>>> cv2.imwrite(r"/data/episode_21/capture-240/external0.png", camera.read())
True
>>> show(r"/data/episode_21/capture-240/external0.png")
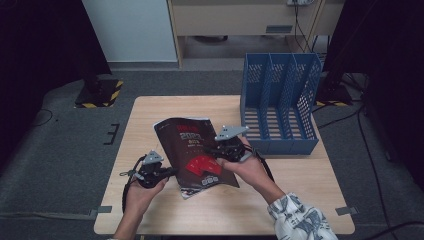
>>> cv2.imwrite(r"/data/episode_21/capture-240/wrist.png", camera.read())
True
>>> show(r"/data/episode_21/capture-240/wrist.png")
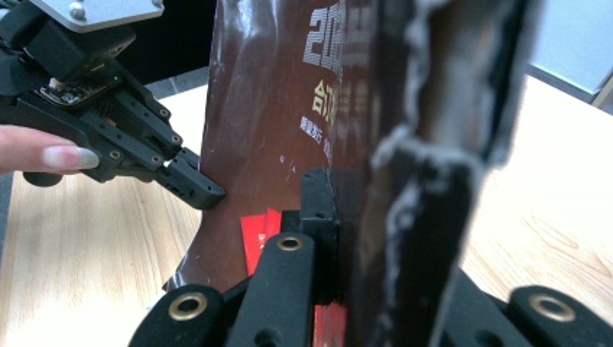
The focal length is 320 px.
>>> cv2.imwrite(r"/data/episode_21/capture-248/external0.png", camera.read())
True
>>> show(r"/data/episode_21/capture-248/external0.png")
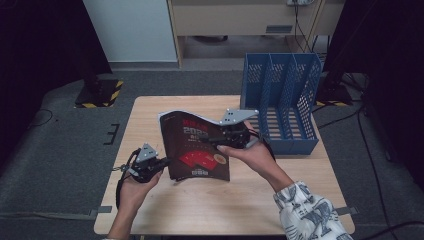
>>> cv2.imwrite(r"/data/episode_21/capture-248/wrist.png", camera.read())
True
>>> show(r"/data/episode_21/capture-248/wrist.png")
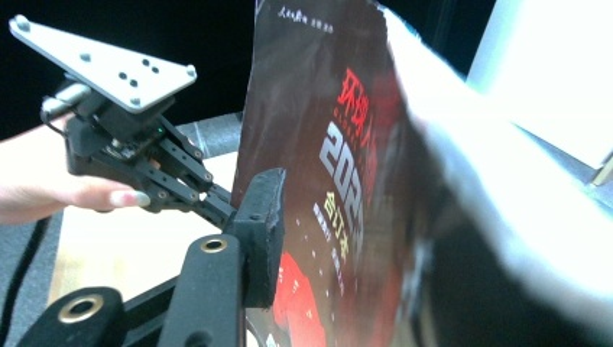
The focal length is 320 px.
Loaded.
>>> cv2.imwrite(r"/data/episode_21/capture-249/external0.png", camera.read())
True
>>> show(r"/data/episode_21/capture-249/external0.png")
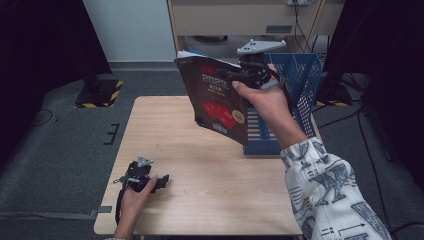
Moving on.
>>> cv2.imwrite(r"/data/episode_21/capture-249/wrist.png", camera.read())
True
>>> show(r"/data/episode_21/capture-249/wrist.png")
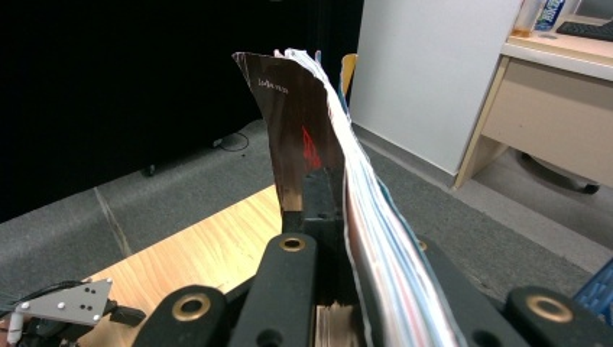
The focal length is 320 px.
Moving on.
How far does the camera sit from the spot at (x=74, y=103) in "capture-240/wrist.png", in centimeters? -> 16.7 cm
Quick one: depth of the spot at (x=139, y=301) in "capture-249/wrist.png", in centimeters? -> 47.2 cm
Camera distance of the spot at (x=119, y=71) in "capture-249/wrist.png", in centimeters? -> 121.7 cm
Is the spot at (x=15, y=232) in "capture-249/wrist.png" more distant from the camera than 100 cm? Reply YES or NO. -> YES
